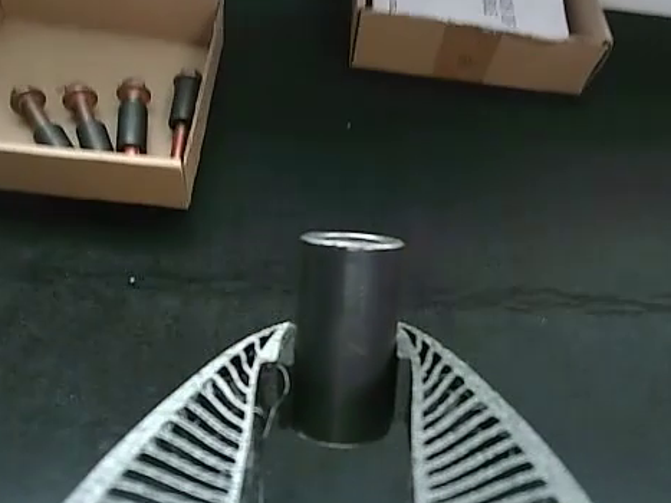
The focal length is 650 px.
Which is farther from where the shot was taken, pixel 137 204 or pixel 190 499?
pixel 137 204

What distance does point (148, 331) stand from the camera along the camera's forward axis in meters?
0.359

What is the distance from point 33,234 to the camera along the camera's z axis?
0.384m

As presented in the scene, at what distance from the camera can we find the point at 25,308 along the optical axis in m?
0.359

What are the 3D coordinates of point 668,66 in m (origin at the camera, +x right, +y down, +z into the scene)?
(0.287, -0.159, 0.541)

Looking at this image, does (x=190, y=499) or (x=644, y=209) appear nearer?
(x=190, y=499)

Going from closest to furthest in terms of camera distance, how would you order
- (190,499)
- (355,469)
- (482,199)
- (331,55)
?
(190,499)
(355,469)
(482,199)
(331,55)

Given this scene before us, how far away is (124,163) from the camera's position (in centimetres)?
37.1

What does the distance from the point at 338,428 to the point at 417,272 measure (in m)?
0.286

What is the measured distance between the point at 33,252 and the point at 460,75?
0.317 metres

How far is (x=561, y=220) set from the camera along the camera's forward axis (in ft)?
1.426

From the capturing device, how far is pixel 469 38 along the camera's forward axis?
458mm

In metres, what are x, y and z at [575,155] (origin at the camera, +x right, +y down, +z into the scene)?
(0.178, -0.071, 0.470)

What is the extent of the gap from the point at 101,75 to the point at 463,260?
0.902 ft

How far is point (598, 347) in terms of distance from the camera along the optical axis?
0.383 m

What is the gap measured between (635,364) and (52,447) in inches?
12.64

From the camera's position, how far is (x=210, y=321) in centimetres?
36.6

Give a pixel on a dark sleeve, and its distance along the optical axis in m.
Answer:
[346, 339], 0.116 m
